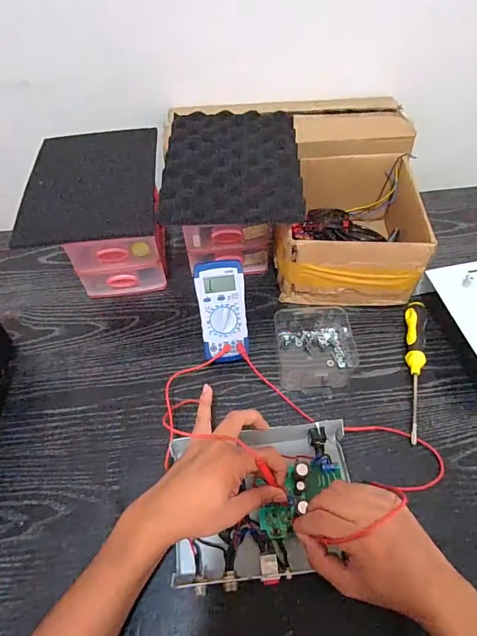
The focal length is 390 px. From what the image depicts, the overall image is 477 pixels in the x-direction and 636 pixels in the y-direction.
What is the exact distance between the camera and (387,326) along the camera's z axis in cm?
59.8

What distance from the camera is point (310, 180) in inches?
27.69

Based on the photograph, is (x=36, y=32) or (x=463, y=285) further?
(x=36, y=32)

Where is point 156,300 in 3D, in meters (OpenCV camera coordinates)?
(-0.135, -0.028, 0.650)

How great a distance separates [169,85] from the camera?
1329mm

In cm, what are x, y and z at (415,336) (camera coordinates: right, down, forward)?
(25.5, 2.6, 56.5)

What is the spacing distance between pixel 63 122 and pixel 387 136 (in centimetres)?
102.1

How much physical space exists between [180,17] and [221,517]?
4.769 feet

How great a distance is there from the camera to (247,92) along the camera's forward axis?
1.394m

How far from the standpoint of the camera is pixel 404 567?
327 mm

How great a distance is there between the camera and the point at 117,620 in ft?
1.123

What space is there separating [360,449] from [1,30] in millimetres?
1424

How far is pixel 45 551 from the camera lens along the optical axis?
0.437m

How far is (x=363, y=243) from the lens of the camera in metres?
0.527

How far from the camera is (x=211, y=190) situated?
1.735 ft

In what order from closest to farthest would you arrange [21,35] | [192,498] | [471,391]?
[192,498] → [471,391] → [21,35]

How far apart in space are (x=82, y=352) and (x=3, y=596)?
300 mm

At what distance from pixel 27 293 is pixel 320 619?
61.5 centimetres

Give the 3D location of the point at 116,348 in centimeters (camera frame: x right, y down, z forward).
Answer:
(-18.7, 4.6, 59.9)

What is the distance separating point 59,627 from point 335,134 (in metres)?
0.945

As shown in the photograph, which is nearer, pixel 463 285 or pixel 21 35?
pixel 463 285

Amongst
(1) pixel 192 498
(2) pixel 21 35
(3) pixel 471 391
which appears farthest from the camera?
(2) pixel 21 35
